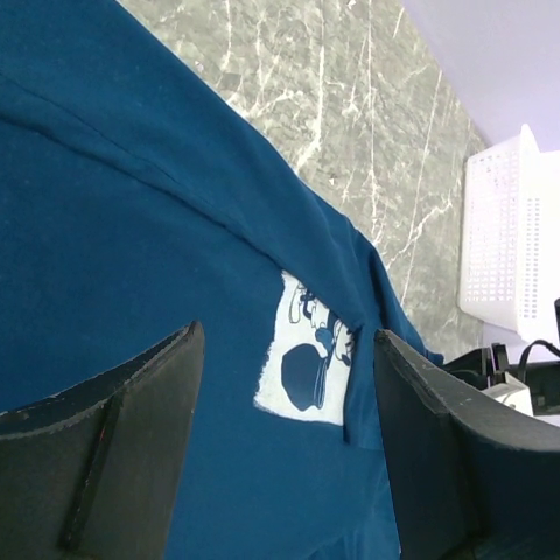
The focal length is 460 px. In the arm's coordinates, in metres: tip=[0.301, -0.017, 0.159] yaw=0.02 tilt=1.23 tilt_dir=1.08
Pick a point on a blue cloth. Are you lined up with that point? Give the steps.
Blue cloth: pixel (113, 210)
Spot straight below the gripper: (66, 328)
Gap right in the image ≈ 0.022 m
Gap up in the image ≈ 0.067 m
Image right, in the arm's axes = (cos(yaw), sin(yaw)) = (cos(0.02), sin(0.02)) = (1.000, 0.020)
Image up, in the arm's axes = (-sin(yaw), cos(yaw)) = (-0.020, 1.000)
Move = gap right × image right + gap up × image up = 0.022 × (1.000, 0.020) + 0.067 × (-0.020, 1.000) = (0.021, 0.067) m
Goal = tip + move = (0.301, -0.017) + (0.021, 0.067) = (0.322, 0.050) m
Distance to move = √(0.021² + 0.067²) = 0.070 m
Lined up (within 0.02 m)? 0.070 ≥ 0.02, so no
